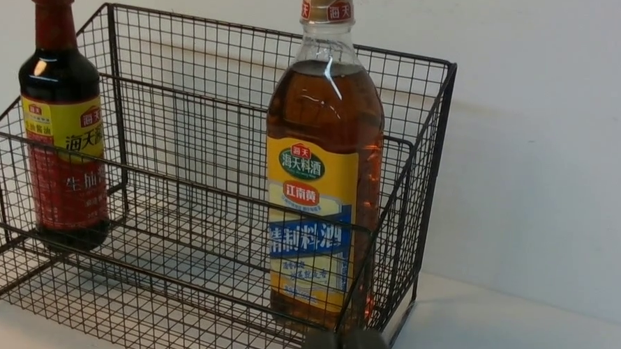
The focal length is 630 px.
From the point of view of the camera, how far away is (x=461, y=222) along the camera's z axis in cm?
64.2

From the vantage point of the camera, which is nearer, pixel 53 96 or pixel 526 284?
pixel 53 96

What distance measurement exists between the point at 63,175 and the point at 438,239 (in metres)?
0.371

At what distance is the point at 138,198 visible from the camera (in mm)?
792

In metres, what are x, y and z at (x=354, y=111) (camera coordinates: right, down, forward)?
(0.030, -0.043, 0.440)

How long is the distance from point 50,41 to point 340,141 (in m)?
0.268

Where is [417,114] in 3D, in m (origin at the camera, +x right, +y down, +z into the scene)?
(0.103, -0.057, 0.609)

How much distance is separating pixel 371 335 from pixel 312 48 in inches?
13.96

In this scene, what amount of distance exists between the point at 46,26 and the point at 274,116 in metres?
0.215

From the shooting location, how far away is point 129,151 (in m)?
0.771

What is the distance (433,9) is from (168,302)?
1.212 ft

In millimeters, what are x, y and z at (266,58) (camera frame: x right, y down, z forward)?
(-45, -118, 657)

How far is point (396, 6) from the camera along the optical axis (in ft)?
1.930

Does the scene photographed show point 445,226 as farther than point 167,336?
Yes

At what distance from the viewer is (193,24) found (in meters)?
0.678

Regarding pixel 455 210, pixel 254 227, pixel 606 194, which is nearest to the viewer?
pixel 606 194

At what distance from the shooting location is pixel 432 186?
1.877 ft

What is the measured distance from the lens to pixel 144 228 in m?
0.740

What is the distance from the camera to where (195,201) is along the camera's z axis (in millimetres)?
754

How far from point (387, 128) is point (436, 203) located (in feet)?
0.310

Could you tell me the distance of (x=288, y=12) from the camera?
2.080ft

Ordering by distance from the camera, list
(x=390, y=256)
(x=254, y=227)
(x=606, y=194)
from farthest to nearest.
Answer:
(x=254, y=227) → (x=606, y=194) → (x=390, y=256)

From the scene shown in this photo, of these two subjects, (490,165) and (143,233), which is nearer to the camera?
(490,165)
